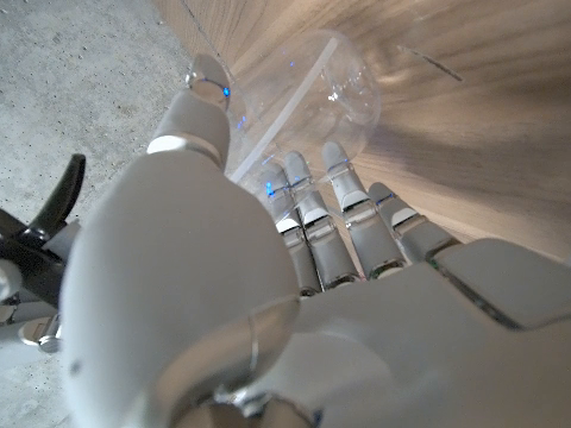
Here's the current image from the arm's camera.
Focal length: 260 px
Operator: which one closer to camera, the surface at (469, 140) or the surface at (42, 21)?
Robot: surface at (469, 140)
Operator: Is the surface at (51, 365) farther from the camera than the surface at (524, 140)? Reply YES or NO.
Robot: YES
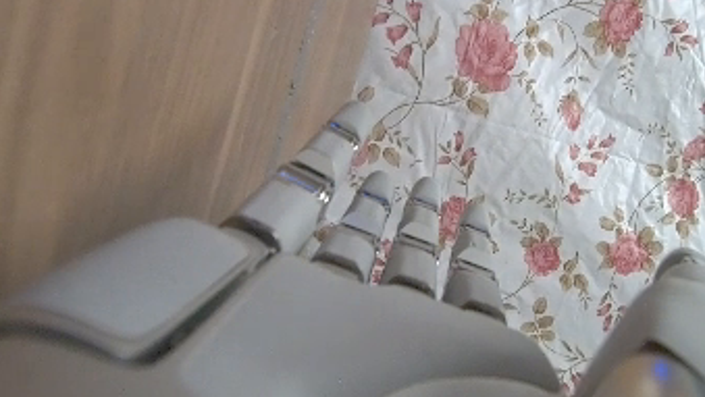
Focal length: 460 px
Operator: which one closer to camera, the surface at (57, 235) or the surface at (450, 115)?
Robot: surface at (57, 235)
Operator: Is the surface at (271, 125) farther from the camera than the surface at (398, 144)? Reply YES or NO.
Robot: NO
